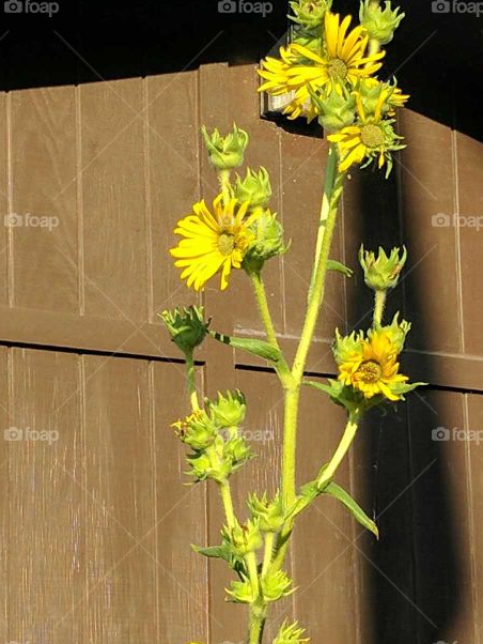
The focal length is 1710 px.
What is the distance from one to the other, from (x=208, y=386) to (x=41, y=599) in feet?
2.51

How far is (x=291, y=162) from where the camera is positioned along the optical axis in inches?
197

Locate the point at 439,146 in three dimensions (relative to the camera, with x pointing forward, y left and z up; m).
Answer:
(5.36, -0.62, 0.55)

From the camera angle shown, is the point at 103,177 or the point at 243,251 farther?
the point at 103,177

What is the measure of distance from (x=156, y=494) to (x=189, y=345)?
226cm

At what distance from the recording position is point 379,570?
4857 millimetres

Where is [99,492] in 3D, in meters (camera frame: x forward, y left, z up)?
(4.41, 0.37, -0.44)

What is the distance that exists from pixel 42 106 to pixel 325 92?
2.36 m

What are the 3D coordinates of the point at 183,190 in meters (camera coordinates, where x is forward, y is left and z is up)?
(4.75, 0.16, 0.36)

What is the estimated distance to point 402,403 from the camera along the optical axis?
16.4 ft

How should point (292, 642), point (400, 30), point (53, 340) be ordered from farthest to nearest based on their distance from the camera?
1. point (400, 30)
2. point (53, 340)
3. point (292, 642)

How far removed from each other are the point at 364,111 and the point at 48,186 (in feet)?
7.72

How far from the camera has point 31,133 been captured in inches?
178

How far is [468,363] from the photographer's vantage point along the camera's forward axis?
5.17 meters

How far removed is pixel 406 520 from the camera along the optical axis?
4971 mm

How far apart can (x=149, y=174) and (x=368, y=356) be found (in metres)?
2.59

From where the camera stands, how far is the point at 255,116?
498cm

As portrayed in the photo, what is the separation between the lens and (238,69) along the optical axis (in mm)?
4945

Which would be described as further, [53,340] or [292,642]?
[53,340]

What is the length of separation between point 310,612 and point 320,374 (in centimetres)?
67

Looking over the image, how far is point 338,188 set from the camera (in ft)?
7.49

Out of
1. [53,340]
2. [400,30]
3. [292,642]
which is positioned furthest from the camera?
[400,30]

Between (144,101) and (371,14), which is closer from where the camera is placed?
(371,14)
